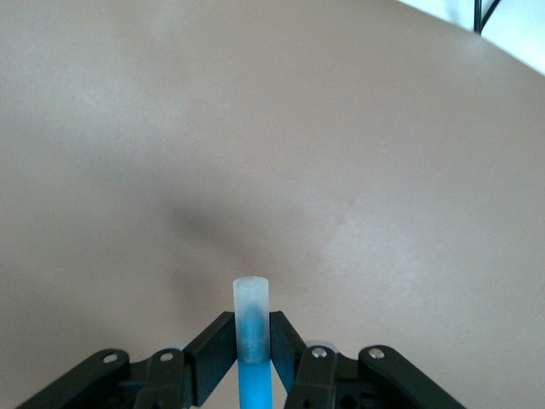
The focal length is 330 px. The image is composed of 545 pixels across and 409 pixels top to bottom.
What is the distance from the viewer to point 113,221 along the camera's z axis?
0.347m

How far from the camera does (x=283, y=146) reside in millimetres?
341

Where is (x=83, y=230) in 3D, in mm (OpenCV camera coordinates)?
(-203, 26, 349)

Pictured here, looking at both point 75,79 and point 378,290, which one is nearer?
point 378,290

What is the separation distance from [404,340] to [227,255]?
19.5 centimetres

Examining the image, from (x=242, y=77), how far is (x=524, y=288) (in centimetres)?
35.5

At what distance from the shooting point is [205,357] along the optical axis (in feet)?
0.383

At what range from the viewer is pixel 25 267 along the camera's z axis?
350mm

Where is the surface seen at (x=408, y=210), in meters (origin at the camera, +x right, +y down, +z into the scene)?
(0.134, 0.005, 0.330)

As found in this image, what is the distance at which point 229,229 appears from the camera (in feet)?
1.115

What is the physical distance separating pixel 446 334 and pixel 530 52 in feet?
0.966

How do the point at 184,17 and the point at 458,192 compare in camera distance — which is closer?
the point at 458,192

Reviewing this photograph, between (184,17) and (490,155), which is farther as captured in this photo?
(184,17)

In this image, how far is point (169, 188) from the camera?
13.62 inches

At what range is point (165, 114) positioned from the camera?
0.351m

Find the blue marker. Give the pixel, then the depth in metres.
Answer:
(253, 341), 0.140 metres

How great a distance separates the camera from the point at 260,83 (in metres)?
0.346

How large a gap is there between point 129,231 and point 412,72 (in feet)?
1.109
